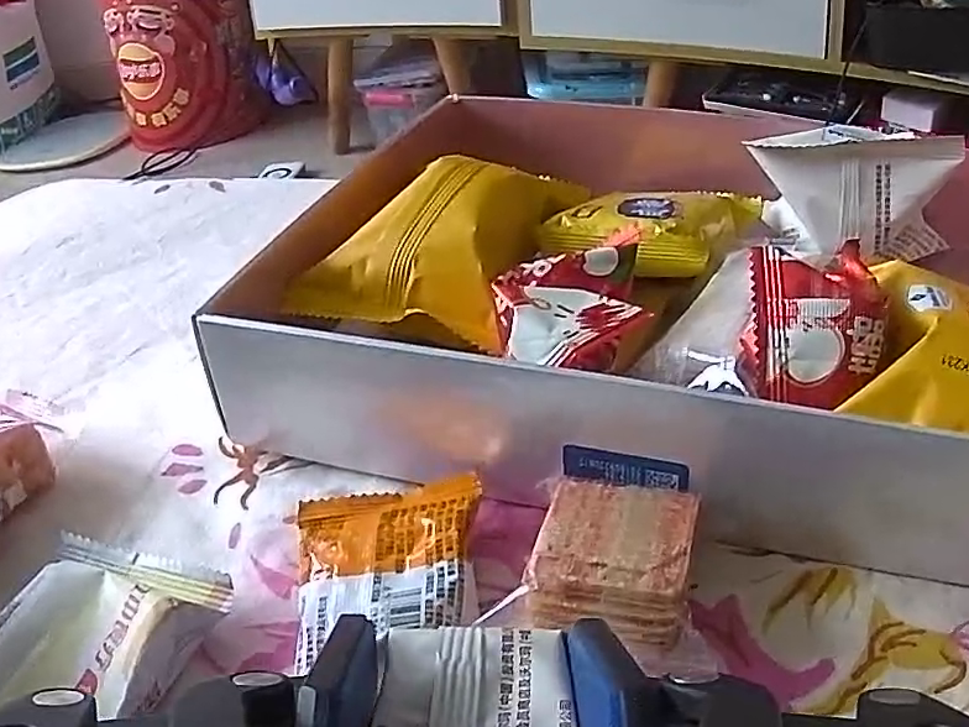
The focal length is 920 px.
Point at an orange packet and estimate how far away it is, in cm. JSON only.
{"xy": [386, 558], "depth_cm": 22.4}
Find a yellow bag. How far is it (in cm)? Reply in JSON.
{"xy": [963, 362], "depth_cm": 20.9}
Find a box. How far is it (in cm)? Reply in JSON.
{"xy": [818, 485], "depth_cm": 20.7}
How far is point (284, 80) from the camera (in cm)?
128.2
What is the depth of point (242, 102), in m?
1.402
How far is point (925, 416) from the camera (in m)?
0.208
